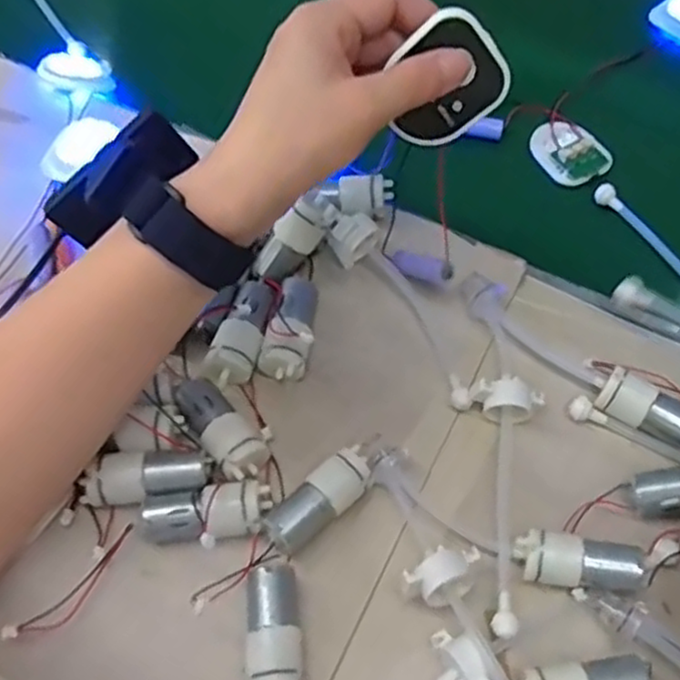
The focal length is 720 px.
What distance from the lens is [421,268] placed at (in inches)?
17.72

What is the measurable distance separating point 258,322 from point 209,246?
0.115 metres

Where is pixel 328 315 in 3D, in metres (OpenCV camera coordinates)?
(-0.006, -0.014, 0.450)

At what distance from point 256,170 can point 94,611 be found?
24.0 centimetres

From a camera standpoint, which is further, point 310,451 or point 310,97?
point 310,451

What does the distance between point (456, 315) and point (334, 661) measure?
0.212 m

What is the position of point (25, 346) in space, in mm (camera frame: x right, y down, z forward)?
(-135, 4, 330)

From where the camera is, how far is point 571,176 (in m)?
0.511

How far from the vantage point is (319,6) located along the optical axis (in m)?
0.321

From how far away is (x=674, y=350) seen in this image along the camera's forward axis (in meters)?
0.421

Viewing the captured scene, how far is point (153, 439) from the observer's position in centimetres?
38.9

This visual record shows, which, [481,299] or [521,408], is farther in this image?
[481,299]

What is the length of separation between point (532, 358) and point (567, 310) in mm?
46

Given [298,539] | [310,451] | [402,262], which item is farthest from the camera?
[402,262]

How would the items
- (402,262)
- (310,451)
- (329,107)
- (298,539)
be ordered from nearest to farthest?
(329,107)
(298,539)
(310,451)
(402,262)

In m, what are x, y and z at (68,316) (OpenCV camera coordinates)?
(-0.117, -0.009, 0.330)

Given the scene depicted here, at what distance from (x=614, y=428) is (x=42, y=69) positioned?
0.461m

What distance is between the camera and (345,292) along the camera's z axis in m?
0.457

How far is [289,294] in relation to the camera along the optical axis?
432 mm

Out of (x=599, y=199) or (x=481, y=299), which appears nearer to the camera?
(x=481, y=299)

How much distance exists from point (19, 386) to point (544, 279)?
0.307 meters

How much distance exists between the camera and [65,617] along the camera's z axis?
0.354m

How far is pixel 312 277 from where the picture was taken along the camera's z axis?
18.15 inches
